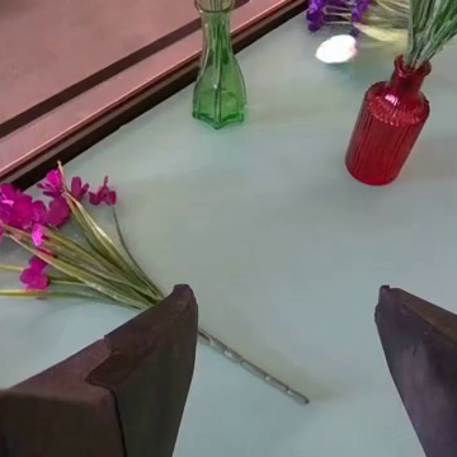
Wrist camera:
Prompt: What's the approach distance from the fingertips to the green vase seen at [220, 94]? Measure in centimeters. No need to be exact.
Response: 36 centimeters

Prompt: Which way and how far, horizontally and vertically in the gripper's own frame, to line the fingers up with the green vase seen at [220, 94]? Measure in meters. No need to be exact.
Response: 0.05 meters to the left, then 0.04 meters up

